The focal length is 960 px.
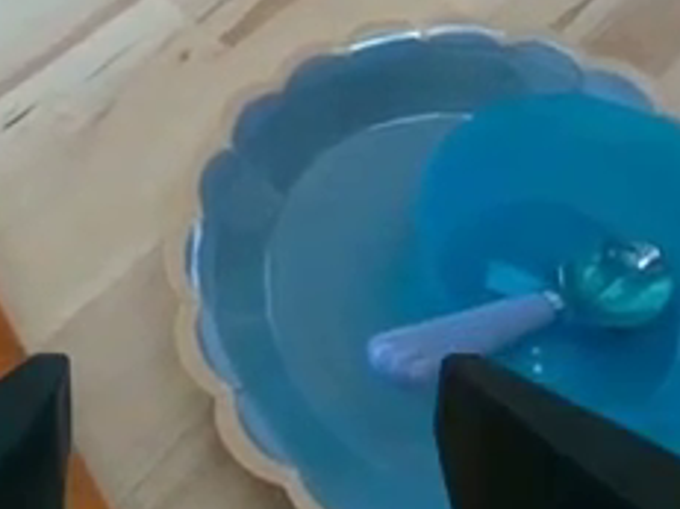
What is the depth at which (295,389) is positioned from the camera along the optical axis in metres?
0.315

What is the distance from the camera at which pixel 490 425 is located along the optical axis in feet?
0.314

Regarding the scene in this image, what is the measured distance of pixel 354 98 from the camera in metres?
0.369

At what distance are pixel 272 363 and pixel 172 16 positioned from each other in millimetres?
161

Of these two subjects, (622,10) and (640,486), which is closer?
(640,486)

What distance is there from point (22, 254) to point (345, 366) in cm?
11.9

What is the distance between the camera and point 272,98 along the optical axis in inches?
13.95

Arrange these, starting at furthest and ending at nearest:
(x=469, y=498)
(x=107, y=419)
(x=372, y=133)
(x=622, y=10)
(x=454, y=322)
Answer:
(x=622, y=10), (x=372, y=133), (x=454, y=322), (x=107, y=419), (x=469, y=498)

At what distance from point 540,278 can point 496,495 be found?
264 mm

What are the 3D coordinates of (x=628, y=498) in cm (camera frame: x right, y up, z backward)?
(2.1, -1.8, -7.5)

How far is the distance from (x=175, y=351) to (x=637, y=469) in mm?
251

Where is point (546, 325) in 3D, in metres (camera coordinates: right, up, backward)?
(0.069, -0.024, -0.343)

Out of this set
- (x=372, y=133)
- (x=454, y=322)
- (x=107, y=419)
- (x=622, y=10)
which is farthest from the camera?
(x=622, y=10)

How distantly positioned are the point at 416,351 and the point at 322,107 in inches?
3.98

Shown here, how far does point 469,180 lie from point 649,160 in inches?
2.48

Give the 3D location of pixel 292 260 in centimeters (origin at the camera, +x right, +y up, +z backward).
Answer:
(-1.8, -0.2, -33.8)

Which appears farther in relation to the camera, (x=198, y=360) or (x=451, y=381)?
(x=198, y=360)

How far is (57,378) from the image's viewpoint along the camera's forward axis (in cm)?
9.5

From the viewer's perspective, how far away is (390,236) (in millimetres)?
352

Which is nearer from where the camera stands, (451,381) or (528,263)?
(451,381)

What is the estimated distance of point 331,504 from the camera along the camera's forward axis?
29.2cm

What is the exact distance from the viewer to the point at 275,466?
29.2 centimetres

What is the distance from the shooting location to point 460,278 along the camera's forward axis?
34.8 centimetres
